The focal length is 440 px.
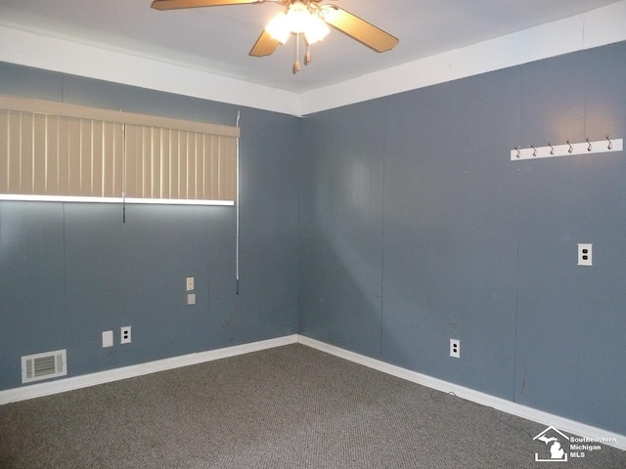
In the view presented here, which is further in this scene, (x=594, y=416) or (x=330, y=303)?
(x=330, y=303)

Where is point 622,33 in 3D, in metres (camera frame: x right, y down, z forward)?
(1.77, -1.15, 2.54)

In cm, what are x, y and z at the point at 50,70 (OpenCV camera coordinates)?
(-189, -118, 320)

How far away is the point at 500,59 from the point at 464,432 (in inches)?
98.1

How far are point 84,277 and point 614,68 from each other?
12.5 ft

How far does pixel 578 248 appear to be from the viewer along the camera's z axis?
273cm

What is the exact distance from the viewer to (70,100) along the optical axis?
10.8 ft

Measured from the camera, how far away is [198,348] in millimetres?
3984

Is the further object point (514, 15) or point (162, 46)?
point (162, 46)

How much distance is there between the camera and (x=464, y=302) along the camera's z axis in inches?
130

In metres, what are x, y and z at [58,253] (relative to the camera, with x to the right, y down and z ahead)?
(-1.87, 0.14, 3.26)

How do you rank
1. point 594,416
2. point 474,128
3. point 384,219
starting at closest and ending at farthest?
point 594,416
point 474,128
point 384,219

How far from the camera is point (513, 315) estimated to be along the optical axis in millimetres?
3031

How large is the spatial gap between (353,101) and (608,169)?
219 centimetres

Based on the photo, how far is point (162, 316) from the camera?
3781mm

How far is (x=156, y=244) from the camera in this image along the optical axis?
12.2 feet

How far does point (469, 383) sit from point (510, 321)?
0.58 metres

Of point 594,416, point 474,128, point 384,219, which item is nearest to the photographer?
point 594,416

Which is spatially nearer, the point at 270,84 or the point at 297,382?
the point at 297,382

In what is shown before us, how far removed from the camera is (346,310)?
420 cm

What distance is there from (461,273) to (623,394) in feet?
3.93

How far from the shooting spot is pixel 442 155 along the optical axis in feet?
11.2

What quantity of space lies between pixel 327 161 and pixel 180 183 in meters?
1.43
